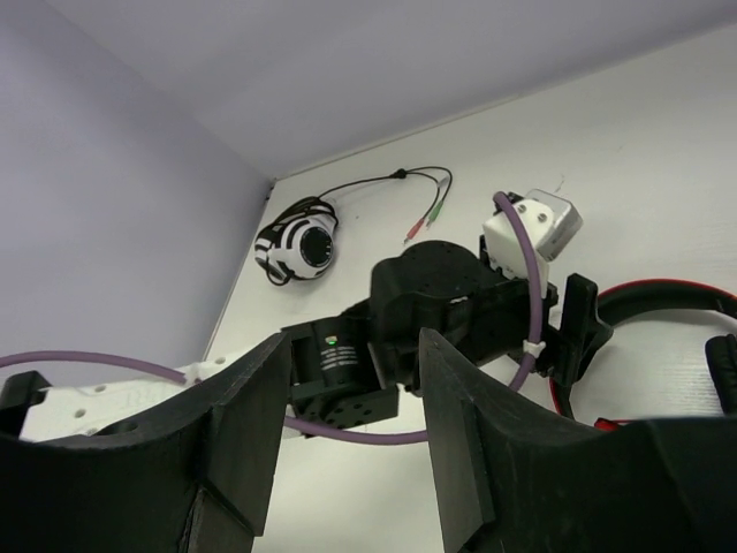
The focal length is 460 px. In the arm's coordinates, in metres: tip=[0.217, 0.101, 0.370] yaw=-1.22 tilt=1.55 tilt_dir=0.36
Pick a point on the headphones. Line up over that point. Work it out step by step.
Headphones: pixel (628, 300)
Going straight down, the gripper lands at: (621, 516)
Gap right in the picture: about 0.070 m
Gap up in the picture: about 0.165 m
Picture right, in the arm's axes = (cos(yaw), sin(yaw)) = (cos(-1.22), sin(-1.22)) = (0.344, -0.939)
Picture up, in the arm's axes = (-sin(yaw), cos(yaw)) = (0.939, 0.344)
Move = gap right * picture right + gap up * picture up = 0.070 * (0.344, -0.939) + 0.165 * (0.939, 0.344) = (0.179, -0.009) m
Goal = tip + move = (0.217, 0.101) + (0.179, -0.009) = (0.396, 0.092) m
Length of the move = sqrt(0.179^2 + (-0.009)^2) = 0.179 m
Lined up before the move (within 0.02 m)? 0.179 >= 0.02, so no
